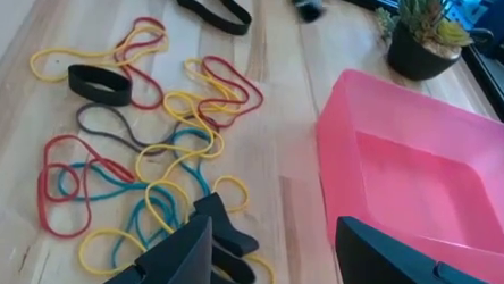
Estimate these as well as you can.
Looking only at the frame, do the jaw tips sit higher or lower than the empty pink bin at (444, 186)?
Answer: lower
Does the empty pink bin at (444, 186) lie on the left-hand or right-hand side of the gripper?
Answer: right
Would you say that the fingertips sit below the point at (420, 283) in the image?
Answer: no
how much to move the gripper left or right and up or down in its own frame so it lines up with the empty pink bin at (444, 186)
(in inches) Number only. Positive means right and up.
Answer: 8.6, -4.4
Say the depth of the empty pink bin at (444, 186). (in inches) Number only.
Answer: 16.9
